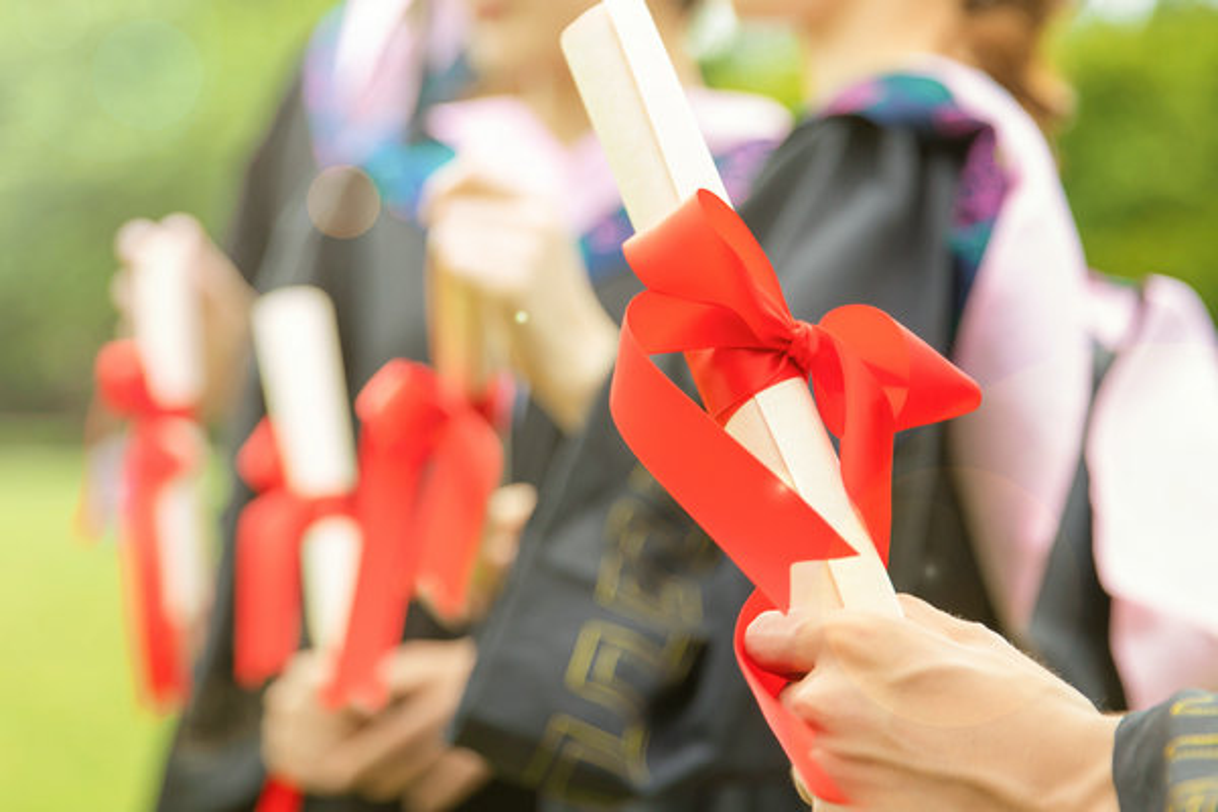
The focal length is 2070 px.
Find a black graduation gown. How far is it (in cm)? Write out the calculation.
Pixel: (644, 563)
Edges: (553, 806), (942, 137)
Apparent size = sqrt((942 - 553)**2 + (806 - 137)**2) = 774 px
Real size ~ 39.7 cm
Depth = focal length * real size / apparent size = 2070 * 39.7 / 774 = 106.2 cm
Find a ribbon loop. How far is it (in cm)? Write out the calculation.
Pixel: (733, 374)
Edges: (703, 191), (837, 800)
Apparent size = sqrt((837 - 703)**2 + (800 - 191)**2) = 624 px
Real size ~ 21.9 cm
Depth = focal length * real size / apparent size = 2070 * 21.9 / 624 = 72.6 cm
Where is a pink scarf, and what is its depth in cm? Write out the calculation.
Pixel: (1054, 435)
Edges: (981, 76), (1164, 697)
Apparent size = sqrt((1164 - 981)**2 + (697 - 76)**2) = 647 px
Real size ~ 32.1 cm
Depth = focal length * real size / apparent size = 2070 * 32.1 / 647 = 102.7 cm
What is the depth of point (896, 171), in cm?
106.8
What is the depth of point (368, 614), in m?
1.25
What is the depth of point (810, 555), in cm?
71.1
